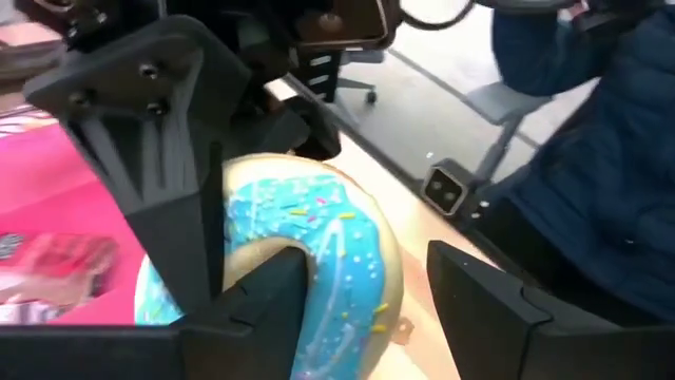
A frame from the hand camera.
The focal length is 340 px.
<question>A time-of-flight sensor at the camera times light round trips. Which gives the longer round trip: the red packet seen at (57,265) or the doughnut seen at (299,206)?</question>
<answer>The red packet.</answer>
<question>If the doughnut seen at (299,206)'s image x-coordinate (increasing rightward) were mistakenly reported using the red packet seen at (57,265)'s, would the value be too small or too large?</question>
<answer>Too small.</answer>
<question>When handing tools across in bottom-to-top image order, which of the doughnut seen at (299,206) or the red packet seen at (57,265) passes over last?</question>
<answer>The doughnut.</answer>
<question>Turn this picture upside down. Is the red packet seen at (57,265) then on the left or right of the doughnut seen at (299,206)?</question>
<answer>Right.</answer>
